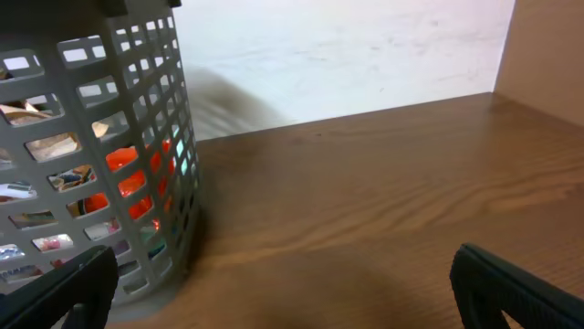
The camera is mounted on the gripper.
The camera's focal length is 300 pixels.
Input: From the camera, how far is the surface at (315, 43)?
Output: 56 cm
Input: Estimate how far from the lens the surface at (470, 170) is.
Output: 42 cm
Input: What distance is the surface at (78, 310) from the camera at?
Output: 8 cm
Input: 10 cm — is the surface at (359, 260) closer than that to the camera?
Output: nope
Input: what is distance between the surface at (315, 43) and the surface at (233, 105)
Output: 20 cm
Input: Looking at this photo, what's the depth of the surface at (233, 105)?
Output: 60 cm
